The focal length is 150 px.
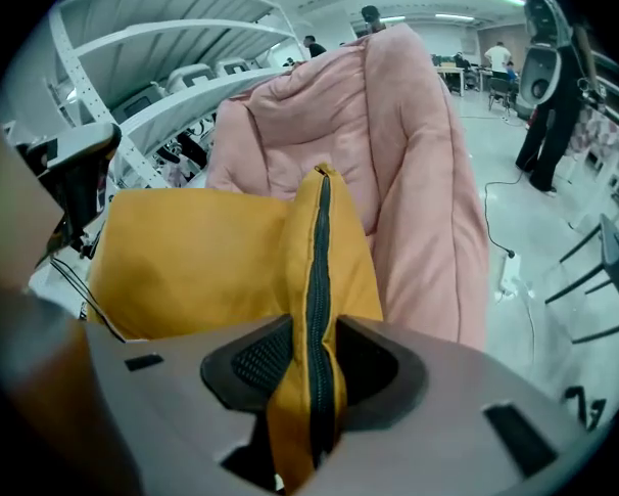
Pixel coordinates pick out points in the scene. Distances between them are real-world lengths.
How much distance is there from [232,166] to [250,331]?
0.50m

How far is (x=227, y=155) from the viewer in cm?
40.5

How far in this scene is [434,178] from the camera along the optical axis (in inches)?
6.04

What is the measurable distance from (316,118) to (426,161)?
30.9 centimetres

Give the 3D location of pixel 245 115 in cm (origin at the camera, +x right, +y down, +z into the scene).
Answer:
(-21.4, -43.0, 38.6)

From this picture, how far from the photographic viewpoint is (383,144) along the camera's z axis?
0.25 m

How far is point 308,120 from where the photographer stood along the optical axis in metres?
0.34

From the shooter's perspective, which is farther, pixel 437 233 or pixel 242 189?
pixel 242 189

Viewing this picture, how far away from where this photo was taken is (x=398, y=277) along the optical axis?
155 millimetres

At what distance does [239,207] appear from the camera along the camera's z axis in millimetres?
327

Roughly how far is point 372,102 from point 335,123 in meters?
0.11

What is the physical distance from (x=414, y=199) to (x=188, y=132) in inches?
60.49

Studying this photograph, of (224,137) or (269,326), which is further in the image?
(224,137)

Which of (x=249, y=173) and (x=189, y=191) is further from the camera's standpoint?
(x=249, y=173)

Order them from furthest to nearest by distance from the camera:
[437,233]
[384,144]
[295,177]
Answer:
[295,177], [384,144], [437,233]

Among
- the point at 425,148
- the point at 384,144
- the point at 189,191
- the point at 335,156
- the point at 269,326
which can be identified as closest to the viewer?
the point at 269,326

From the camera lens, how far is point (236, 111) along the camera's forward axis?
0.38 metres

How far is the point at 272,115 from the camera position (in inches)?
13.93

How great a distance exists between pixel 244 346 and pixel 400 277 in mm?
158

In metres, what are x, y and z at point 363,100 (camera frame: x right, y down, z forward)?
(0.124, -0.346, 0.263)

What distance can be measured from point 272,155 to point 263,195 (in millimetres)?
133

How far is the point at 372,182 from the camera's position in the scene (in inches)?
12.94

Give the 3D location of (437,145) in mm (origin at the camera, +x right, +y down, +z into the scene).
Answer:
(175, -139, 147)
